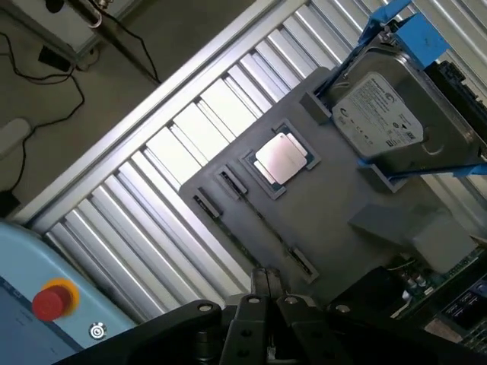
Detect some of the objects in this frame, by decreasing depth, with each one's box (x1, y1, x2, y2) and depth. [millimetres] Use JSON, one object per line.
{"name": "gray plastic tray", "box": [180, 68, 443, 303], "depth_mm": 316}
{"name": "blue control box", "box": [0, 222, 135, 365], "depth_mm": 267}
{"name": "green circuit board", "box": [388, 247, 484, 319], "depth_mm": 248}

